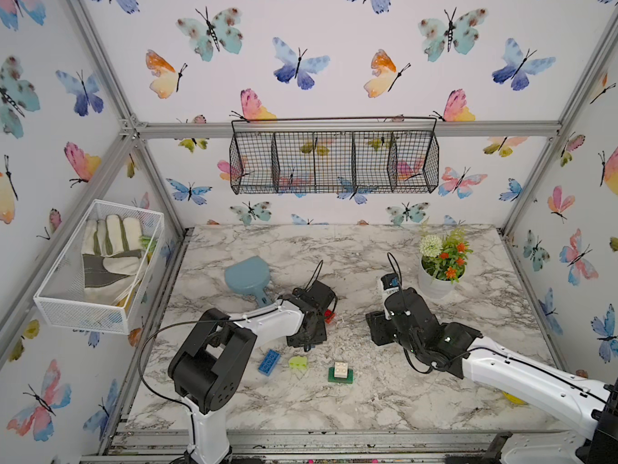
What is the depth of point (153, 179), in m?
1.062
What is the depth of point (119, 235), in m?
0.784
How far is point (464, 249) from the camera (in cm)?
92.6
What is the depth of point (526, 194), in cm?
112.0
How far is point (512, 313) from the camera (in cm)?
102.5
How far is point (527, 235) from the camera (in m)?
1.157
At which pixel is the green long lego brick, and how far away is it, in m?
(348, 379), 0.881 m
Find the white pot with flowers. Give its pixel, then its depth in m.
(442, 263), 0.962 m
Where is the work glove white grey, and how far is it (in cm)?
(112, 247), 78.5 cm
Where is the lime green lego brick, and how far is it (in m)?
(296, 362), 0.900 m
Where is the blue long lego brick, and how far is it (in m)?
(268, 363), 0.907 m
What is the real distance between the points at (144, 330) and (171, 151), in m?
0.544
